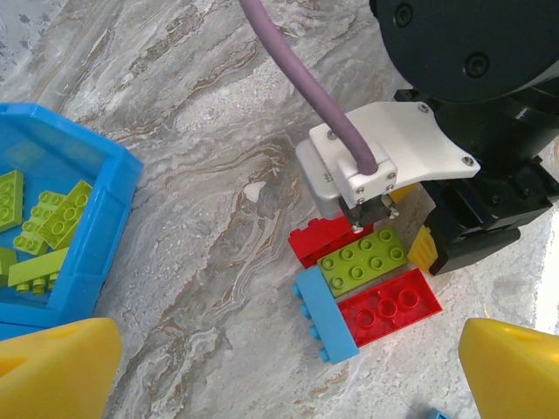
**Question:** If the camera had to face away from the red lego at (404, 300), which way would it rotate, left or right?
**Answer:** left

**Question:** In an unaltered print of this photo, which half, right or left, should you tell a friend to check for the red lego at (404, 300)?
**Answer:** right

